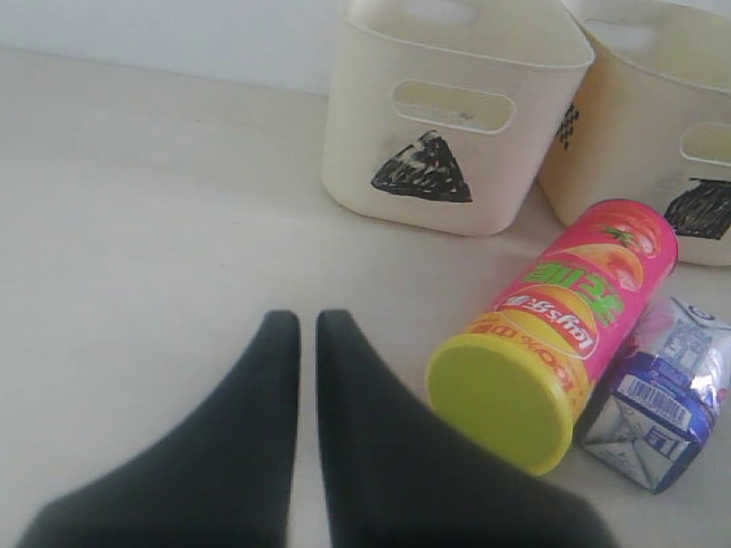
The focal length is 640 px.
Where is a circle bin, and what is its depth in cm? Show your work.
Pixel: (461, 66)
Endpoints: (332, 77), (559, 122)
Size in the image = sqrt((559 - 332)^2 + (122 - 77)^2) = 231 px
True size: about 15.5 cm
Distance from the camera = focal length * true size / size in the image = 640 * 15.5 / 231 = 42.9 cm
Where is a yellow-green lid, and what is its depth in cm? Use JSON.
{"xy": [492, 391], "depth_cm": 29.6}
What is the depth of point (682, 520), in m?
0.312
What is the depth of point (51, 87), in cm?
58.9
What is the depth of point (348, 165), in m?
0.466
